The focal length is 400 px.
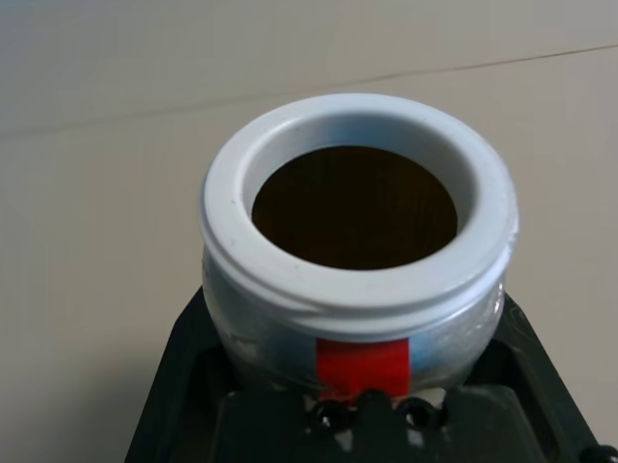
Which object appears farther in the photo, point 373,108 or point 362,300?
point 373,108

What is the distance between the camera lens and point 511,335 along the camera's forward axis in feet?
0.257

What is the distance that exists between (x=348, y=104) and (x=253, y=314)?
0.046 metres

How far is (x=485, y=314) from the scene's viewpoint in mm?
70

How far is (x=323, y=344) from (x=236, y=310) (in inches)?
0.66

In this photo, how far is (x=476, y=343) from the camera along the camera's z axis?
72 mm

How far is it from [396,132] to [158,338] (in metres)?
0.167

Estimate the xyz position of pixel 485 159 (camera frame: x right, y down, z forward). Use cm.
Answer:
(3.2, -1.3, 7.2)

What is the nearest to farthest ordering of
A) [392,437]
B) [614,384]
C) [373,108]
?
1. [392,437]
2. [373,108]
3. [614,384]

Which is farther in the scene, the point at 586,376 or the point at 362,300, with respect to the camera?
the point at 586,376

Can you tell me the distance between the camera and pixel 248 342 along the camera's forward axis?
7.0 centimetres

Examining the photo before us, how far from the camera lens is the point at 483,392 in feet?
0.206

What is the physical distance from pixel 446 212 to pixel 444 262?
0.072ft

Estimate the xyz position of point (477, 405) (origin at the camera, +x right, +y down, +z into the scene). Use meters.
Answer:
(0.026, 0.027, 0.061)

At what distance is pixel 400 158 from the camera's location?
3.23 inches

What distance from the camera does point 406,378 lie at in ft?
0.215

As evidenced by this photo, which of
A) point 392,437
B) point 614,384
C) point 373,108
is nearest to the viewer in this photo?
point 392,437

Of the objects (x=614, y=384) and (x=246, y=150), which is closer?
(x=246, y=150)

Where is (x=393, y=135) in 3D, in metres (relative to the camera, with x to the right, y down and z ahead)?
(0.017, -0.019, 0.080)

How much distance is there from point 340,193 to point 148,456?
0.204 feet

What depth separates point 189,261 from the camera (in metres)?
0.222

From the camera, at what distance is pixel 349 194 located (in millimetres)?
89
